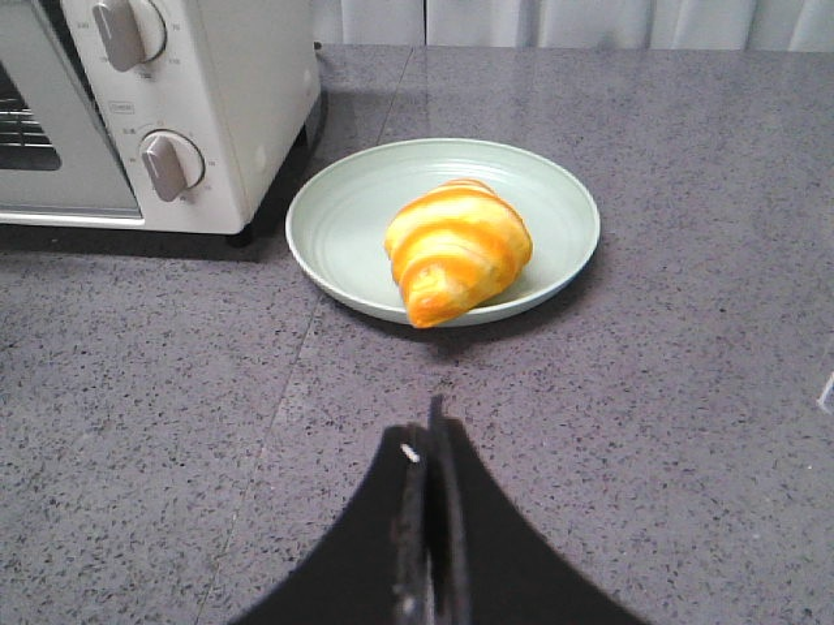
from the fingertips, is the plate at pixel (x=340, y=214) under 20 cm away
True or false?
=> False
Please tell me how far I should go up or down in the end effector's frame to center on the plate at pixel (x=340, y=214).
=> 3.1 cm down
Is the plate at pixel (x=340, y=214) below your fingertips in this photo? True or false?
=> False
